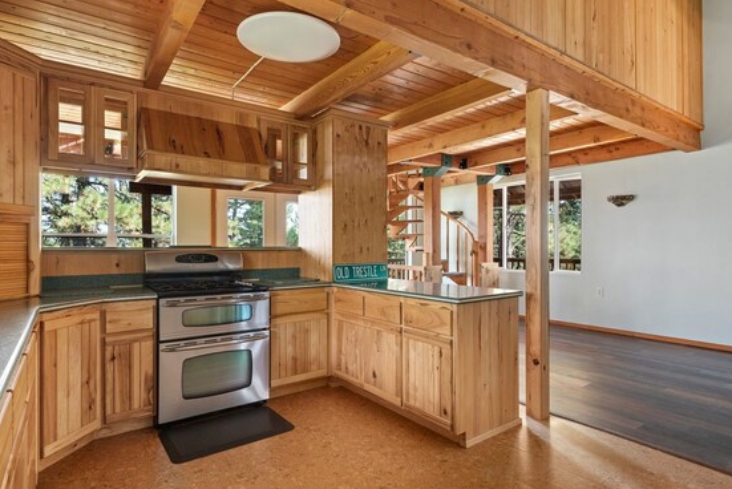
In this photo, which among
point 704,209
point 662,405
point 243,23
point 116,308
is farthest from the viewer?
point 704,209

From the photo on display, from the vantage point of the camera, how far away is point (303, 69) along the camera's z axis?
324cm

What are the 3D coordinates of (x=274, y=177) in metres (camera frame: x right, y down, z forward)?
(-0.81, -0.59, 3.69)

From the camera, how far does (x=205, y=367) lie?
2.91 m

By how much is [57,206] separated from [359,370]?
4.25 meters

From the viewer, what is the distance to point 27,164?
2.54 meters

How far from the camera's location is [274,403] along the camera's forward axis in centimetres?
324

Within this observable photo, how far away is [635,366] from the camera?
418 centimetres

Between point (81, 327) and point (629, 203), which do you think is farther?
point (629, 203)

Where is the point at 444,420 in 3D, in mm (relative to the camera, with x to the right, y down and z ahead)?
(477, 1081, 2591)

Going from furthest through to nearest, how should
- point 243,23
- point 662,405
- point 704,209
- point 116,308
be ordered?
point 704,209 → point 662,405 → point 116,308 → point 243,23

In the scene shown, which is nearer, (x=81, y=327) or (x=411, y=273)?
(x=81, y=327)

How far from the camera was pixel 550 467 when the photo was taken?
7.65 feet

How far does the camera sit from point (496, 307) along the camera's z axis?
8.96 feet

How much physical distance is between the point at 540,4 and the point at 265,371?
10.5ft

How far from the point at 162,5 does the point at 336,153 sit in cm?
168

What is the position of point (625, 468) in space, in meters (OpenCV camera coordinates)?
(1.41, 1.22, 2.32)

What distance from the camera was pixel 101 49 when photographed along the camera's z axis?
2.91m

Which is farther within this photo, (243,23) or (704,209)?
(704,209)

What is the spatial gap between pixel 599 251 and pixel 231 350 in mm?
5109

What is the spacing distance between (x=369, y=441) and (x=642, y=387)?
248cm

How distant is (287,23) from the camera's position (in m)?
2.16

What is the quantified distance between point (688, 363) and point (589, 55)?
3.26 meters
